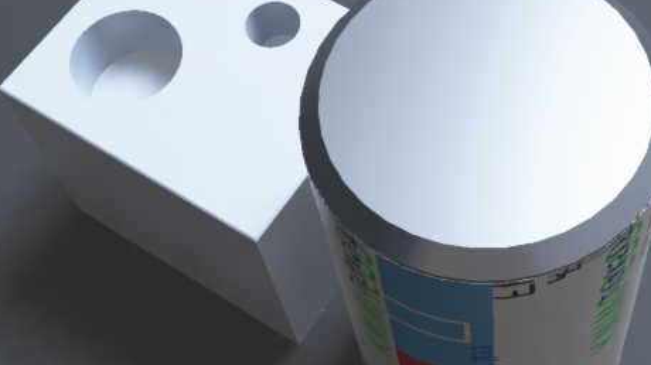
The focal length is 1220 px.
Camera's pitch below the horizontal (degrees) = 61
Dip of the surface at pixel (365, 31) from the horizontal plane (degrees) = 0
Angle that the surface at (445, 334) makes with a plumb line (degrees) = 0
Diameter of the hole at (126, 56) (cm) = 2.7
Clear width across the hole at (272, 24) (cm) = 1.3
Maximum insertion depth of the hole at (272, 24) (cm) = 1.4
